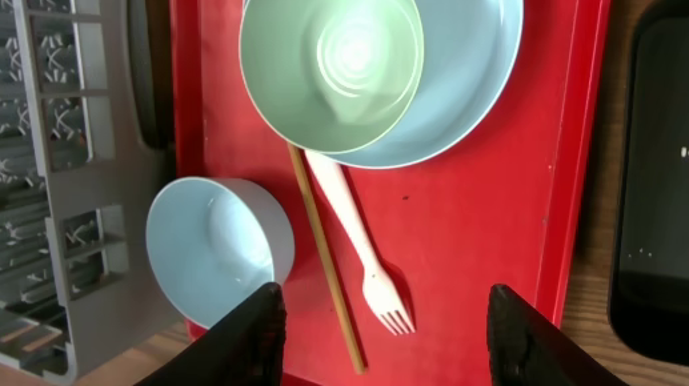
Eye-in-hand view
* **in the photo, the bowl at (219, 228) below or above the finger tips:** Above
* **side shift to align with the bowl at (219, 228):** 14.0 cm to the left
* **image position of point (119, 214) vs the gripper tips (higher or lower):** Higher
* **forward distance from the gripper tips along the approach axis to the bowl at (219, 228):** 22.6 cm
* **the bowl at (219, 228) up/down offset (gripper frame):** 14.1 cm down
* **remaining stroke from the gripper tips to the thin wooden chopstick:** 20.9 cm
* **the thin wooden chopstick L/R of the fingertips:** Left
